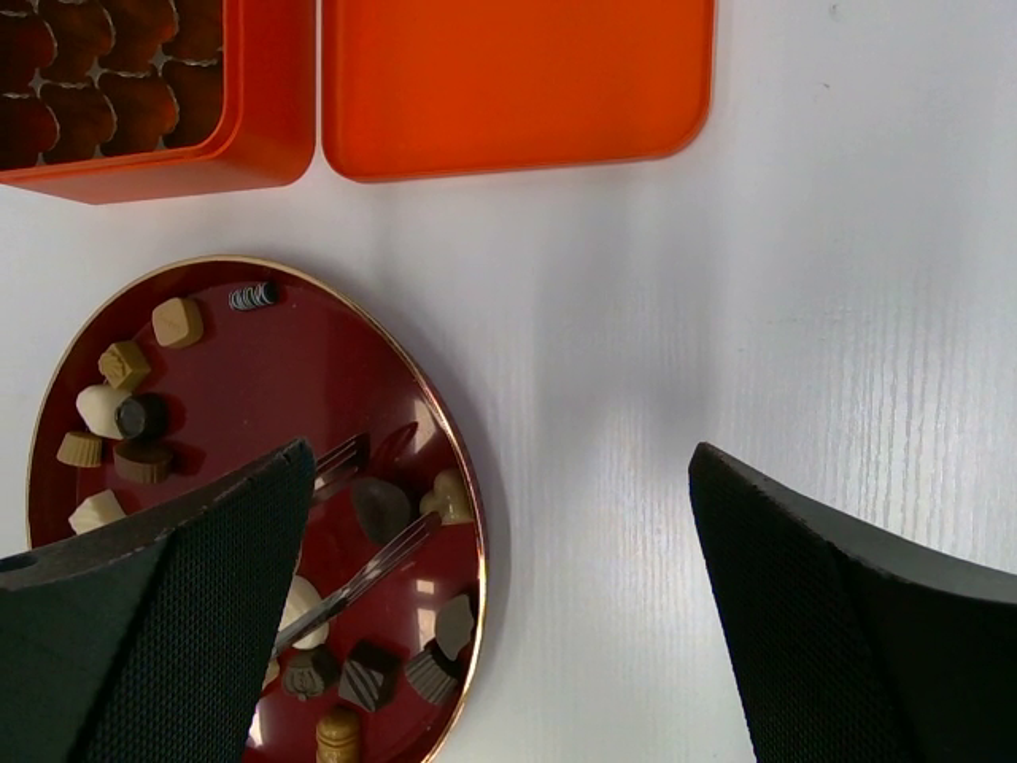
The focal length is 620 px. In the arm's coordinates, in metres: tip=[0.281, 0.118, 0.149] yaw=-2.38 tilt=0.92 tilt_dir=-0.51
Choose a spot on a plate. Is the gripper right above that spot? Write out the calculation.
Plate: pixel (302, 366)
Where the gripper would land: (614, 419)
Gap right in the image ≈ -0.164 m
Gap up in the image ≈ 0.024 m
Image right, in the arm's axes = (cos(yaw), sin(yaw)) = (cos(-2.38), sin(-2.38)) = (-0.724, -0.690)
Image up, in the arm's axes = (-sin(yaw), cos(yaw)) = (0.690, -0.724)
Move = gap right × image right + gap up × image up = -0.164 × (-0.724, -0.690) + 0.024 × (0.690, -0.724) = (0.135, 0.096) m
Goal = tip + move = (0.281, 0.118) + (0.135, 0.096) = (0.416, 0.214) m
Length of the move = √(0.135² + 0.096²) = 0.166 m
Lined up (within 0.02 m)? 0.166 ≥ 0.02, so no
